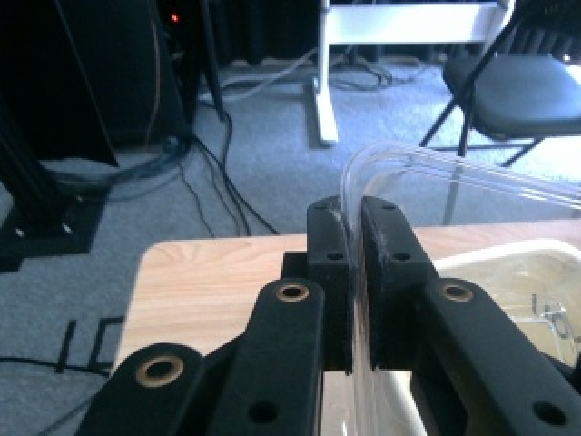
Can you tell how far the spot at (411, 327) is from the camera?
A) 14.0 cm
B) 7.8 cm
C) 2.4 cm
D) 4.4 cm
B
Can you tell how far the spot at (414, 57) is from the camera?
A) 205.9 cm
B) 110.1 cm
A
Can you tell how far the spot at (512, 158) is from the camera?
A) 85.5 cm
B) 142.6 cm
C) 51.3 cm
B
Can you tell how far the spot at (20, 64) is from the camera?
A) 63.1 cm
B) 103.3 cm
B
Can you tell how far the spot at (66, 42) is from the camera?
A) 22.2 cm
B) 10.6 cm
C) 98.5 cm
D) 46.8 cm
C
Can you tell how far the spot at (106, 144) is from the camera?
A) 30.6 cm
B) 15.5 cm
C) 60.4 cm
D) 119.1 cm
D
